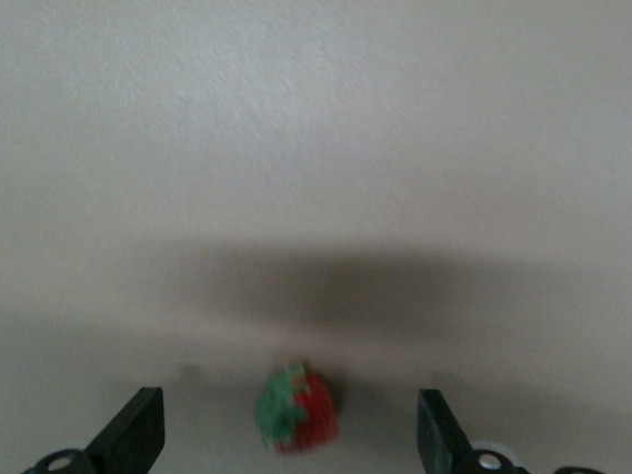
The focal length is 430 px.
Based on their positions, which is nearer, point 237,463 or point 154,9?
point 154,9

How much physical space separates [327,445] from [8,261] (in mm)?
154

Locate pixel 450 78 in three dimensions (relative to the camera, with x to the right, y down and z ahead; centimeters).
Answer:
(5.1, -6.0, 16.1)

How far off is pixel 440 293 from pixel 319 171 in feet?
0.225

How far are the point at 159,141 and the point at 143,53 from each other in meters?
0.034

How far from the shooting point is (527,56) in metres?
0.159

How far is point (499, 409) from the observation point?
0.581ft

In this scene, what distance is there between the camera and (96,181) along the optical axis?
0.172m

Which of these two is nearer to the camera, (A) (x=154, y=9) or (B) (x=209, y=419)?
(A) (x=154, y=9)

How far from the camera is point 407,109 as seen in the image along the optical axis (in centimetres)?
16.3

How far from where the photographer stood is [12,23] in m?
0.165

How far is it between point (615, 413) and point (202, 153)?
198mm

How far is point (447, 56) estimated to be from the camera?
16.0cm

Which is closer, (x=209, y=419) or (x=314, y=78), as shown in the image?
(x=314, y=78)

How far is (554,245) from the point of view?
0.167m

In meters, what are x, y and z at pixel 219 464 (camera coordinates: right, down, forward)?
(-0.042, 0.099, 0.187)

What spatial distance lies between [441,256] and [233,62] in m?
0.110

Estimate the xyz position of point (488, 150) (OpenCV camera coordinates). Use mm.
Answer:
(66, -33, 164)

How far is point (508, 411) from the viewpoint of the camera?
17.7 cm

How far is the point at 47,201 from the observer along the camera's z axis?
0.174 metres

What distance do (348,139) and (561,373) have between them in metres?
0.129
